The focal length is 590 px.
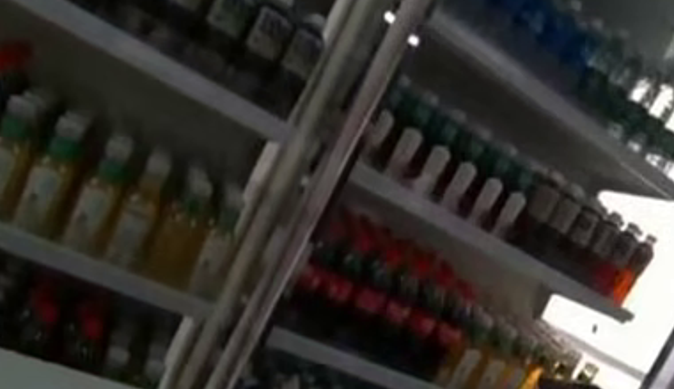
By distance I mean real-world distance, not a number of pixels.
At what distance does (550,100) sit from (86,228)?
37.37 inches

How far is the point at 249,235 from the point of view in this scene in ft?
3.582

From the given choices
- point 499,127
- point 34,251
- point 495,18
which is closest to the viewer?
point 34,251

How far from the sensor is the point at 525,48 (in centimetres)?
127.4

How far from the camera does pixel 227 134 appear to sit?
1405 mm

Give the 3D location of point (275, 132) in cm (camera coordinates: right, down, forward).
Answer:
(-10.7, -10.9, 108.1)

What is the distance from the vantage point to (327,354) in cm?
114.9

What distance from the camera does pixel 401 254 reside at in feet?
4.224

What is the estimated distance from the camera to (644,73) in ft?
4.490

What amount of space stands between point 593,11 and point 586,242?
648 mm

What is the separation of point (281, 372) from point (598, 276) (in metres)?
0.804

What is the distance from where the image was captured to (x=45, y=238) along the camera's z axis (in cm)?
98.7

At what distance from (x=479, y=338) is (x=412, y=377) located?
0.183 metres

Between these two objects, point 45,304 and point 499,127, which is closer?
point 45,304

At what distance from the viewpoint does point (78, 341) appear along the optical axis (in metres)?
1.027

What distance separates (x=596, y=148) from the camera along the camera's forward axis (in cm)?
137.3

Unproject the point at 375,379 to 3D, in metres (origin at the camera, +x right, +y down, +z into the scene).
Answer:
(0.081, 0.386, 1.196)

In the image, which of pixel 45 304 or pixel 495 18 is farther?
pixel 495 18

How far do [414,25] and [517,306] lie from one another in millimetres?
950

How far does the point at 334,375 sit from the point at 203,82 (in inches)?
29.49

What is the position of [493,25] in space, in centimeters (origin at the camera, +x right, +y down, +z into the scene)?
(33.5, -35.4, 124.8)

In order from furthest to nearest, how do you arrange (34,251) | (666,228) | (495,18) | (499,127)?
(666,228) > (499,127) > (495,18) > (34,251)
